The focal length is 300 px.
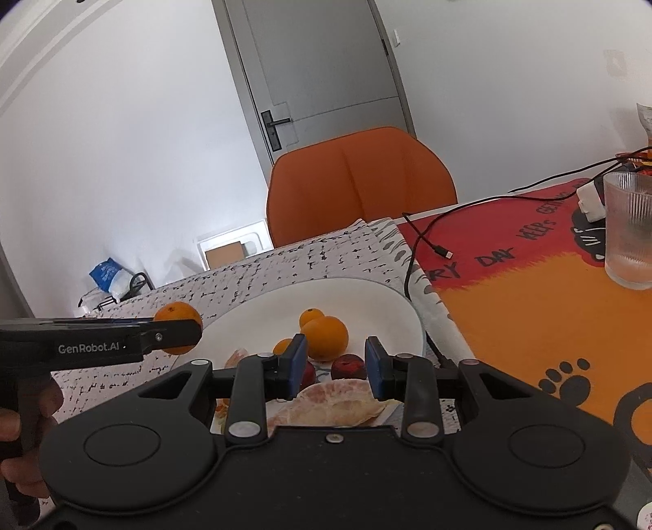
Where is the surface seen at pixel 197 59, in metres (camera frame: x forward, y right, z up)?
(1.304, -0.784, 1.200)

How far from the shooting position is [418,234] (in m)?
0.403

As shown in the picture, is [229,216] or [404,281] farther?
[229,216]

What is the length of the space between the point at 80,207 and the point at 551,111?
2.539 metres

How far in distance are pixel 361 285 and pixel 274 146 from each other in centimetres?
151.3

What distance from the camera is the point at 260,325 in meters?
0.287

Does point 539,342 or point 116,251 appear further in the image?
point 116,251

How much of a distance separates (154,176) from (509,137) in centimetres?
183.1

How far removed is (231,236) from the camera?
1736 millimetres

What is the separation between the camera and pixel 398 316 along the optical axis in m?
0.223

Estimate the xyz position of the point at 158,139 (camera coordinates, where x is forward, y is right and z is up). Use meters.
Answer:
(1.475, -1.053, 0.772)

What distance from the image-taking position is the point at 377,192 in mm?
775

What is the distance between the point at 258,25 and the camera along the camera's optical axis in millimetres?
1261

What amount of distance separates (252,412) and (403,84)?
180.1 cm

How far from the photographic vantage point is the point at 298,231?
0.714 meters

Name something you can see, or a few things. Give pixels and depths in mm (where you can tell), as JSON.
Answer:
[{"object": "red fruit", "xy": [347, 366], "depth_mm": 202}, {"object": "black cable", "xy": [423, 236]}, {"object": "plate", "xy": [401, 310], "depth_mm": 224}, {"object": "ribbed glass", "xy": [630, 228]}]

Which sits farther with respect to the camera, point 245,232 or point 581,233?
point 245,232

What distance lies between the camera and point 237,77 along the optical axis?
1.379 m
